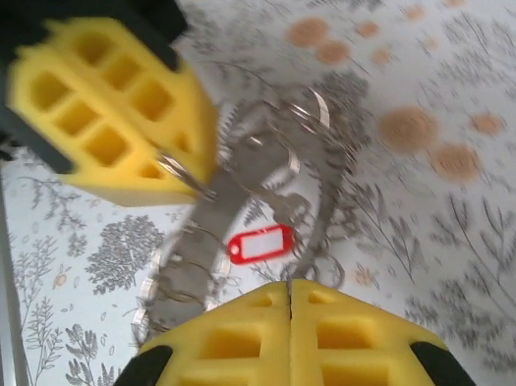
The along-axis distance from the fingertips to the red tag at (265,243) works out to 14.0 cm.
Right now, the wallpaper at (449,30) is 29.9 cm from the gripper tips.
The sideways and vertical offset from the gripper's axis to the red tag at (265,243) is 1.3 cm to the left and 9.2 cm down.
